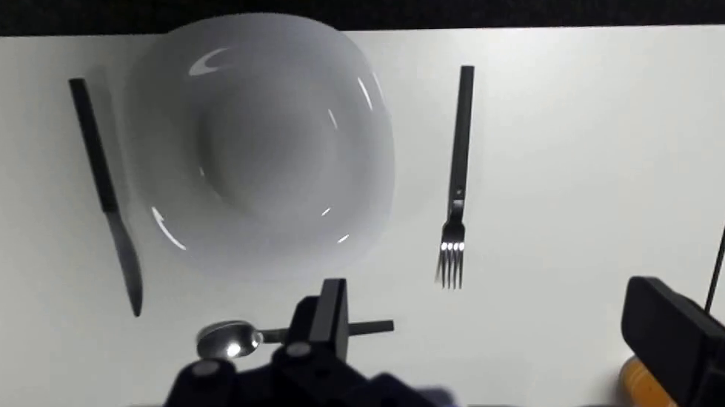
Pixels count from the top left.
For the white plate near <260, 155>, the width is 22.0 cm.
